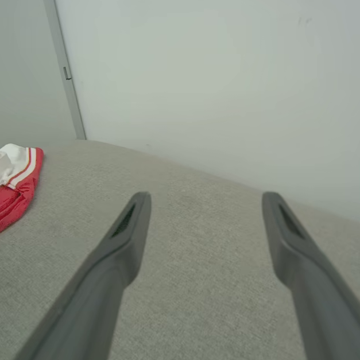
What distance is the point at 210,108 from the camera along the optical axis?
0.623 metres

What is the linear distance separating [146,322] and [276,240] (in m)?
0.208

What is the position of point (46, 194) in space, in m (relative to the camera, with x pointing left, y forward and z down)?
(0.202, 0.439, 0.023)

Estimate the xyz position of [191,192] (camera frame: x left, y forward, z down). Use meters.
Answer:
(-0.018, 0.441, 0.019)

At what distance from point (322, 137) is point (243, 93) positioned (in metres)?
0.177

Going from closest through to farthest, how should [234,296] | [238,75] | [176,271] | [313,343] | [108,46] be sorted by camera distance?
[313,343] → [234,296] → [176,271] → [238,75] → [108,46]

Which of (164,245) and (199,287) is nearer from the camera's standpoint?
(199,287)

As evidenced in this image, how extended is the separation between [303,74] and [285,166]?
0.592 ft

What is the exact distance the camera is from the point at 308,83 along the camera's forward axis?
1.580 ft

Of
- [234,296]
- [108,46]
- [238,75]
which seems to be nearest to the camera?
[234,296]

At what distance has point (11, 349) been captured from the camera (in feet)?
0.792

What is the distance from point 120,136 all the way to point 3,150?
368 mm

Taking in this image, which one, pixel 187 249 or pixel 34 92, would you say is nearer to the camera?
pixel 187 249

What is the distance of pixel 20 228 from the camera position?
0.373 m

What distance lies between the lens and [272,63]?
50.7 centimetres

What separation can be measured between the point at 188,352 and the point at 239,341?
0.043 meters

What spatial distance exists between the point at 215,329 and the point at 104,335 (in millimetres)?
202

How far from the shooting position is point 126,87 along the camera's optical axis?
75.2 cm

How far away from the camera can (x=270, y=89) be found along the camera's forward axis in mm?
527

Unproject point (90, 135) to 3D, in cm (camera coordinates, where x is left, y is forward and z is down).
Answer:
(29.3, 94.6, -14.6)

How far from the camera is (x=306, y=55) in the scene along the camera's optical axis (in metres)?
0.467

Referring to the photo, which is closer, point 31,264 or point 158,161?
point 31,264

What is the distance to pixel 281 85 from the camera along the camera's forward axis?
51.2 cm
